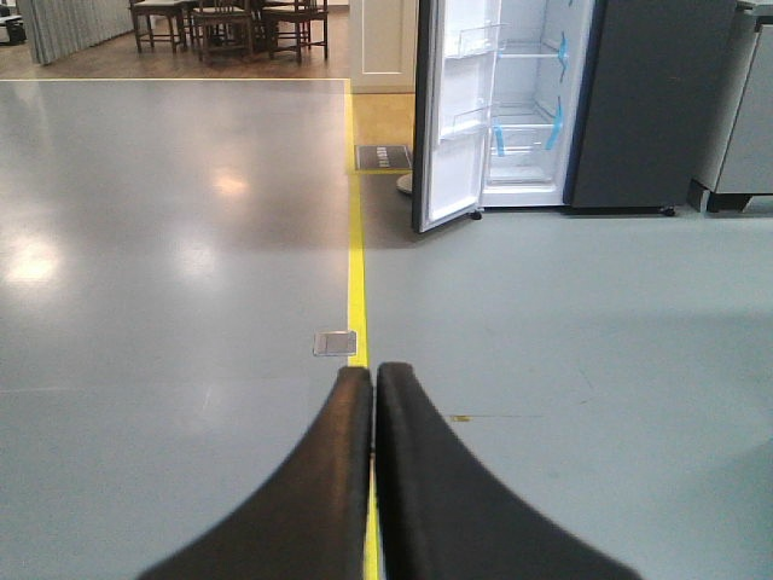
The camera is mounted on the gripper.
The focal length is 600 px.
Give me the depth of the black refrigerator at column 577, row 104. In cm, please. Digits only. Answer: 232.3
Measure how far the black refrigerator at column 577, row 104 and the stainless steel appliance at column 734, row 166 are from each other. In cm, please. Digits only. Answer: 70.0
